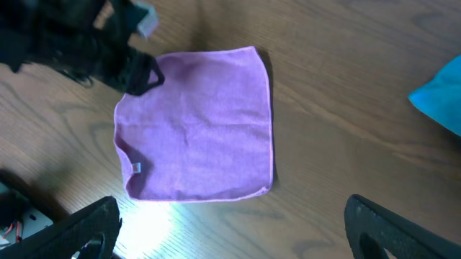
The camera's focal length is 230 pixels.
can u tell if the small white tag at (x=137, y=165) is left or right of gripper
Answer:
Left.
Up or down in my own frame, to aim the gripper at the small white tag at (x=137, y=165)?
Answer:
Down.
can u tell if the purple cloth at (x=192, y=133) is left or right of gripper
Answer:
Left.
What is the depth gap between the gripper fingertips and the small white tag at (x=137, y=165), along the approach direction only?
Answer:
29.5 cm.
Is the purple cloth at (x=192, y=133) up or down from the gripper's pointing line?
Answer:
Down.
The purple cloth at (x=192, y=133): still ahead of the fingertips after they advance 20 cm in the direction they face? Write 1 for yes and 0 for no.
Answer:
1
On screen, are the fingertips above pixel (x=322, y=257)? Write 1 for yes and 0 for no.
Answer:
1.
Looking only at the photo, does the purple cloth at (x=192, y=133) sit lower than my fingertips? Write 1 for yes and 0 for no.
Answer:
0.
